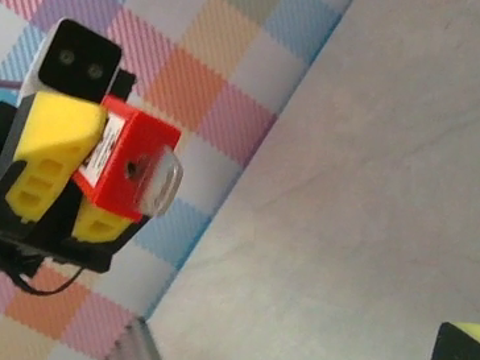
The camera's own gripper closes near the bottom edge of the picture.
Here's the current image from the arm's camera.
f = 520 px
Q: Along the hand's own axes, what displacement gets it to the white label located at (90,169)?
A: Left 1.3 inches, down 0.8 inches and forward 4.4 inches.
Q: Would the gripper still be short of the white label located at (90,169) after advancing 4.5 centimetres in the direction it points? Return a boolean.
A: True
